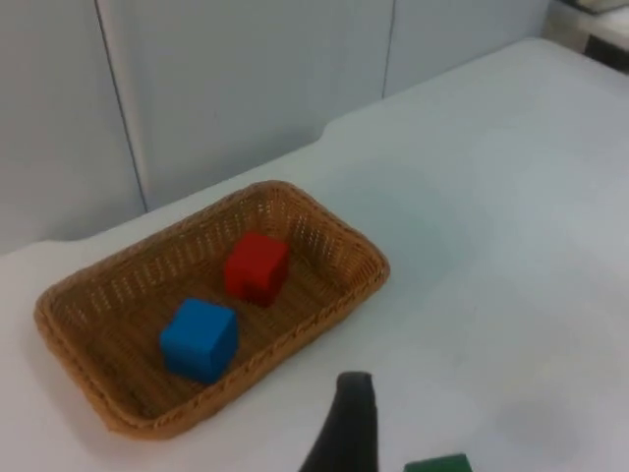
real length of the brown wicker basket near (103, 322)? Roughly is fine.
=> 29 centimetres
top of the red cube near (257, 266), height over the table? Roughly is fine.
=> 6 centimetres
